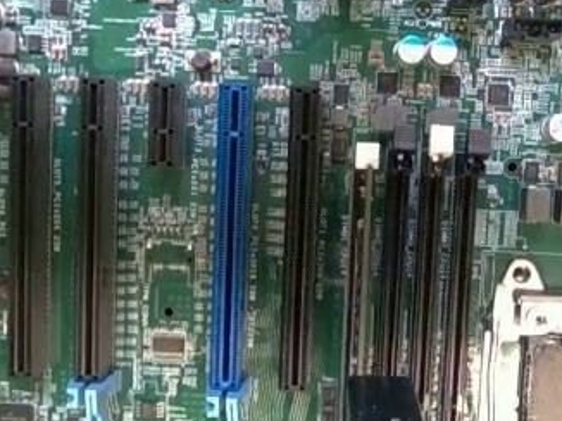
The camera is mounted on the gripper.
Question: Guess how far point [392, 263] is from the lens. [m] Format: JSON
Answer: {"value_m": 0.204}

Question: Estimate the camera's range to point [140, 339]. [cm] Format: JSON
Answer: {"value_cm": 21.5}

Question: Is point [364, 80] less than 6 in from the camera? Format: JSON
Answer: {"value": false}

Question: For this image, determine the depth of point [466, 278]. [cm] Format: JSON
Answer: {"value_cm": 20.1}

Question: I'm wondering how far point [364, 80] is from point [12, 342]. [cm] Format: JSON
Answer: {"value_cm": 13.1}

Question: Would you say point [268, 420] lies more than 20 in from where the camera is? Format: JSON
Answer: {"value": false}

